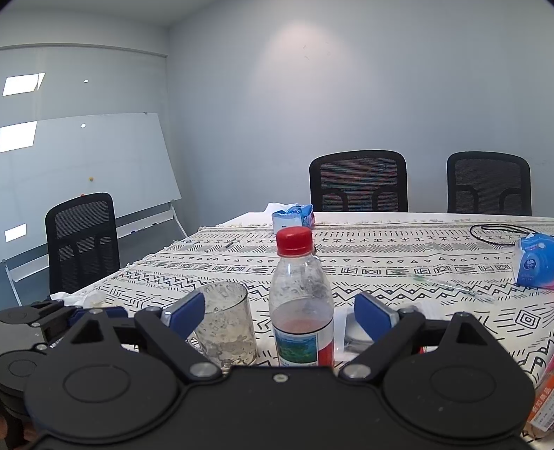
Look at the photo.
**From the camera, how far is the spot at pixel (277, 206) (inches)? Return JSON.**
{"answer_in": 35.4}

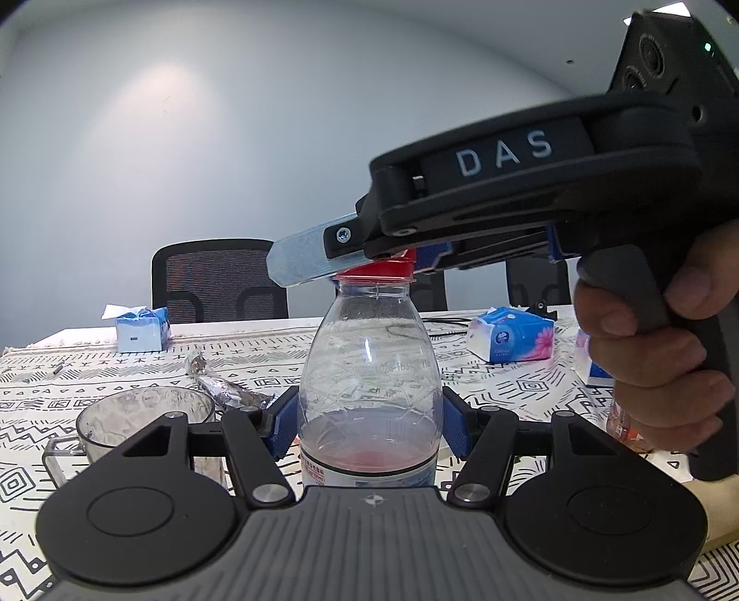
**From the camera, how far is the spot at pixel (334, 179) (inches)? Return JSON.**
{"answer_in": 69.2}

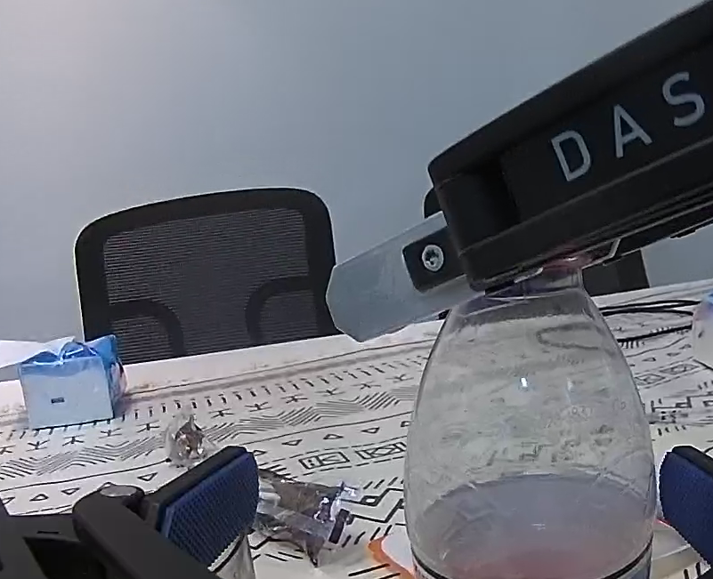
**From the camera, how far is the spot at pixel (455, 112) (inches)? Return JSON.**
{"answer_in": 71.8}

